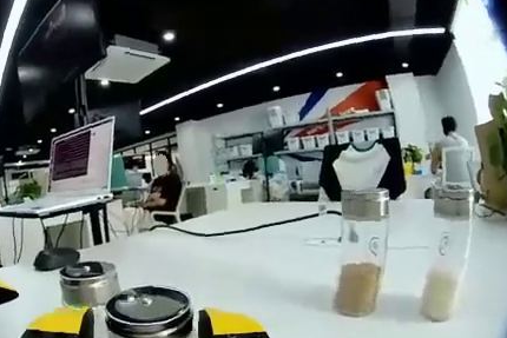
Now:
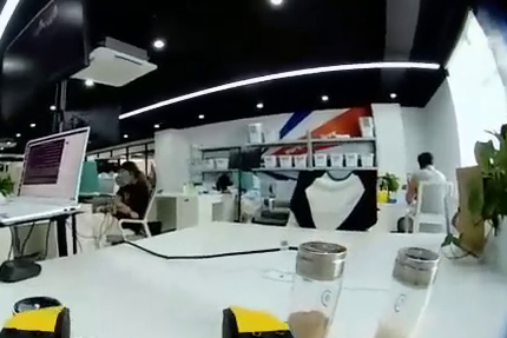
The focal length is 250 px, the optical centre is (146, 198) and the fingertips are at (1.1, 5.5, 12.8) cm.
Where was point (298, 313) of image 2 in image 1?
[349, 266]
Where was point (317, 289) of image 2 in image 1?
[363, 239]
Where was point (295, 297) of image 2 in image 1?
[343, 249]
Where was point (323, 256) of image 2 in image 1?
[366, 195]
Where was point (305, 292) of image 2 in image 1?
[352, 247]
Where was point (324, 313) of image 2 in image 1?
[375, 263]
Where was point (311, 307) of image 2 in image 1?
[361, 259]
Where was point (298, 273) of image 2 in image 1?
[346, 217]
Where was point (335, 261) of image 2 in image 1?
[380, 199]
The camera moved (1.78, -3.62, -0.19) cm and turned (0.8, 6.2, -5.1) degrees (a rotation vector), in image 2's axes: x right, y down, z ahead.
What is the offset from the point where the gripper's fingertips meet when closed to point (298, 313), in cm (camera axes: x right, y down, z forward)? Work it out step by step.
Same point in image 1: (349, 266)
Lens distortion: too large to triangulate
Depth by eye ~ 19.1 cm
Right of the camera ~ 14.9 cm
Down from the camera ~ 11.3 cm
Offset = (right, down, depth) - fingertips = (14.9, 11.3, 19.1) - (1.1, 5.5, 12.8) = (13.8, 5.8, 6.3) cm
Between the fingers? no
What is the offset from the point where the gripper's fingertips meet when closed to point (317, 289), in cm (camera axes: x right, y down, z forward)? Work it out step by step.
Same point in image 1: (363, 239)
Lens distortion: too large to triangulate
Depth by eye ~ 17.7 cm
Right of the camera ~ 15.7 cm
Down from the camera ~ 8.3 cm
Offset = (right, down, depth) - fingertips = (15.7, 8.3, 17.7) - (1.1, 5.5, 12.8) = (14.6, 2.8, 4.9) cm
Between the fingers? no
